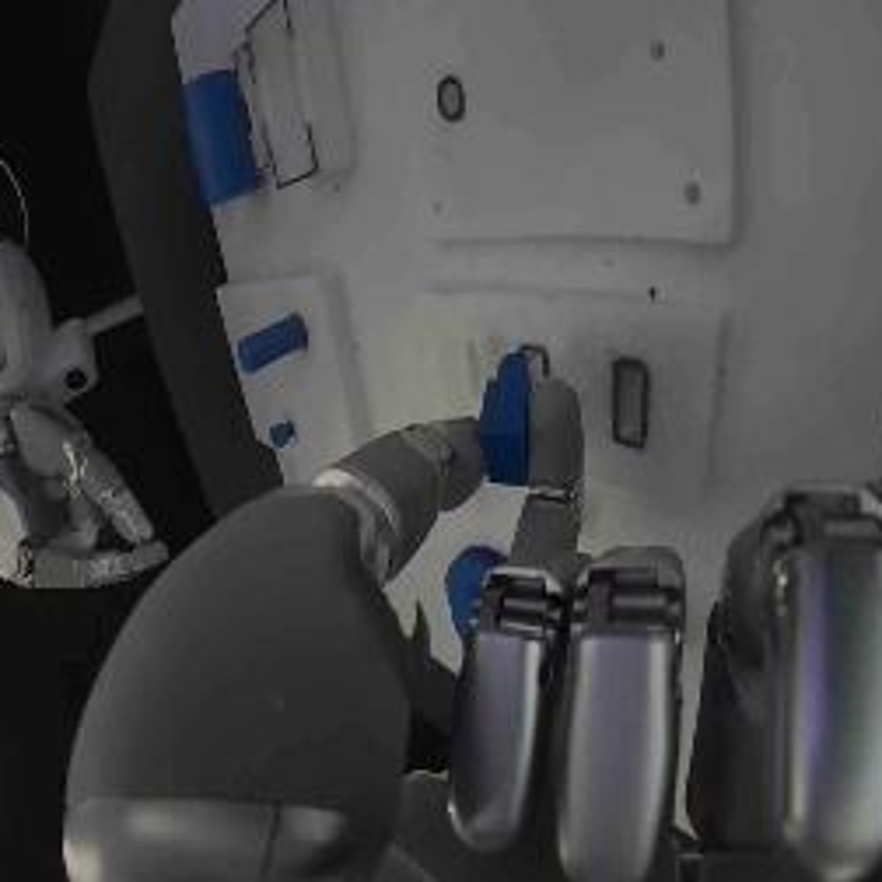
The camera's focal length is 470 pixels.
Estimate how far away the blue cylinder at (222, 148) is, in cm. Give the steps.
Real size: about 5.6 cm
Endpoints: (208, 76), (232, 196)
Apparent size = sqrt((232 - 208)^2 + (196 - 76)^2) = 122 px
Distance = focal length * real size / apparent size = 470 * 5.6 / 122 = 21.6 cm
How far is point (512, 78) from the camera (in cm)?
11.4
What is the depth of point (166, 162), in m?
0.349
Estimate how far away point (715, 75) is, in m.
0.079
